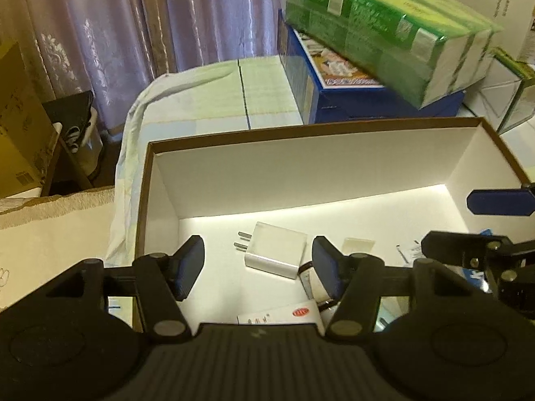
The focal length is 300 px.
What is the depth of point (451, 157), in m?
0.302
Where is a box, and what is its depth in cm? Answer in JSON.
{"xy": [505, 98], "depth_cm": 36.7}
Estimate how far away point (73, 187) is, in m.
1.185
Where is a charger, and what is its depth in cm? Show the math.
Pixel: (273, 250)
Edges: (262, 270), (275, 226)
Apparent size = √((275 − 262)² + (270 − 226)²) = 46 px
Physical size ≈ 4.4 cm
Distance = focal length × physical size / apparent size = 300 × 4.4 / 46 = 28.7 cm
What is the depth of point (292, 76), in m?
0.456
